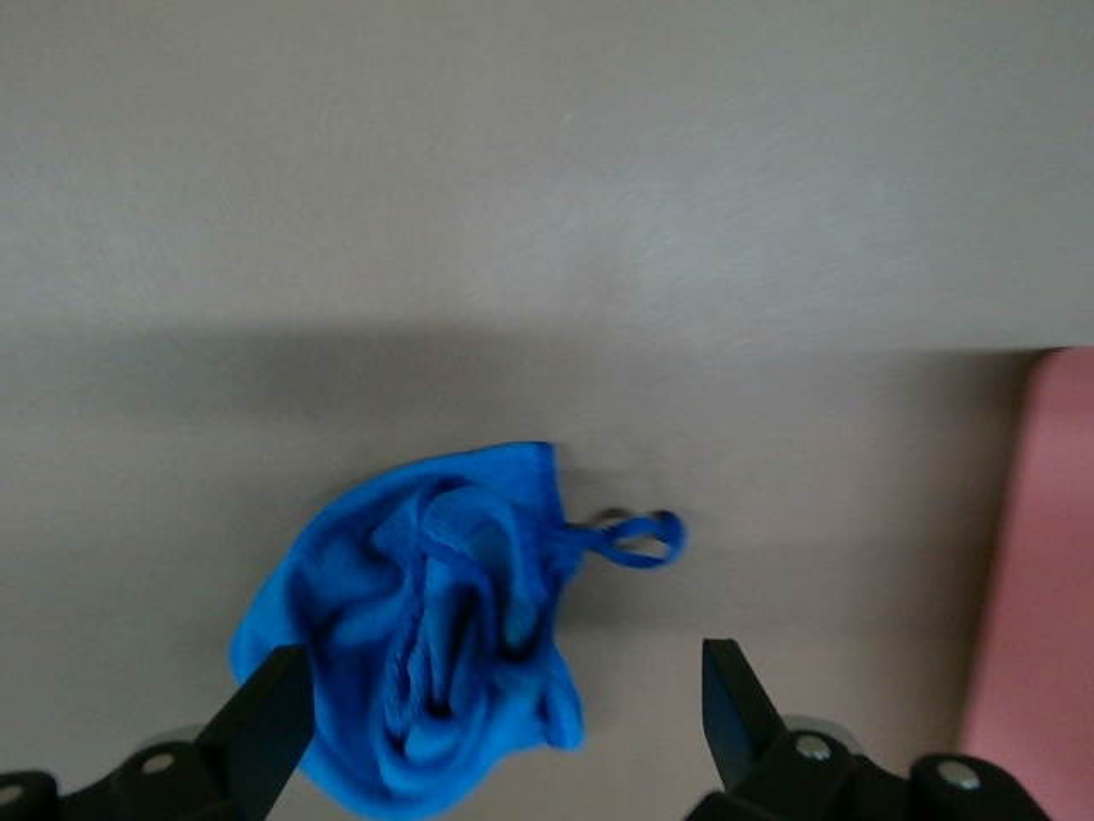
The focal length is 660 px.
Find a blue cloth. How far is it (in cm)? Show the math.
Pixel: (419, 589)
Opposite edges: (295, 540), (578, 699)
Size in pixels = sqrt((578 - 295)^2 + (699 - 540)^2) = 325 px
Physical size ≈ 10.0 cm
Distance from the camera = focal length * physical size / size in pixels = 660 * 10.0 / 325 = 20.3 cm
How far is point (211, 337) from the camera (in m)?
0.21
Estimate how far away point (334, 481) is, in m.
0.21
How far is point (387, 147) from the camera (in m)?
0.20
